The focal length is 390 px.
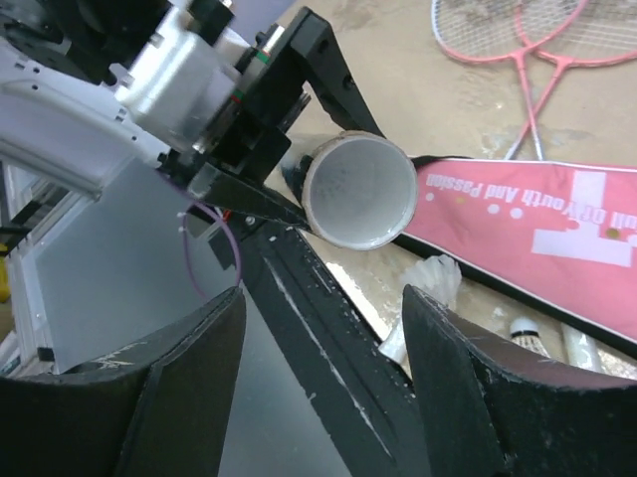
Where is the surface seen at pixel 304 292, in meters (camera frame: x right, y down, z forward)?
(-0.030, 0.065, 0.532)

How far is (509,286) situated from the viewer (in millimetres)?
393

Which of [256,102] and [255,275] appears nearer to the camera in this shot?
[256,102]

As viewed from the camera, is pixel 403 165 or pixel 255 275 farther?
pixel 255 275

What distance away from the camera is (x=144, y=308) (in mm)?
649

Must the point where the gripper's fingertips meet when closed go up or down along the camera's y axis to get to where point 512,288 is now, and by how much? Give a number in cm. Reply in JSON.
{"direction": "down", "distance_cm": 2.6}

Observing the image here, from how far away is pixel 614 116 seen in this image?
0.43 meters

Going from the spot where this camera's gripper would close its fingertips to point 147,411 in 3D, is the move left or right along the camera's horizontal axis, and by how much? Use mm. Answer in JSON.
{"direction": "left", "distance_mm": 29}

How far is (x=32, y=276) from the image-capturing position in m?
0.82

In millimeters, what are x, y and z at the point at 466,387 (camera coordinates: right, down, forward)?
(28, 28, 77)

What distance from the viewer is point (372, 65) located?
1.994 ft

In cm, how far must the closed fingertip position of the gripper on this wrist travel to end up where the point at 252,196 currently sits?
10.6

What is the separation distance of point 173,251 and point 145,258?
0.07 metres

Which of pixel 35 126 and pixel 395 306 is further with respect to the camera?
pixel 35 126

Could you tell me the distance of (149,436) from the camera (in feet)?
0.22

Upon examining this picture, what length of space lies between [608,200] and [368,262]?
267 millimetres

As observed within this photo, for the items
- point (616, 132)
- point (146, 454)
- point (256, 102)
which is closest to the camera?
point (146, 454)

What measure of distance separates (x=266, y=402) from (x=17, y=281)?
691mm

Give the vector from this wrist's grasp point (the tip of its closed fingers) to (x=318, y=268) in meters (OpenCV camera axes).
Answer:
(-0.009, 0.015, 0.387)

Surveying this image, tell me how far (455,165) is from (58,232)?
0.82 metres

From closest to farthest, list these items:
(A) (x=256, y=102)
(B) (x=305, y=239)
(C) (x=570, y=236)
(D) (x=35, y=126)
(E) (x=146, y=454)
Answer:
(E) (x=146, y=454)
(A) (x=256, y=102)
(C) (x=570, y=236)
(B) (x=305, y=239)
(D) (x=35, y=126)

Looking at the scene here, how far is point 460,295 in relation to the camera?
0.45 metres

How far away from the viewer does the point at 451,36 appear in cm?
55.4

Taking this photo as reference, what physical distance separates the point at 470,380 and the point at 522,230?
0.37 meters

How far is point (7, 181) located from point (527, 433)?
1.41 metres

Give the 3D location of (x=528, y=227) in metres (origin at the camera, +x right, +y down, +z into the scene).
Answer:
(0.208, -0.018, 0.401)

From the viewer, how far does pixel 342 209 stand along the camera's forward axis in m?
0.23
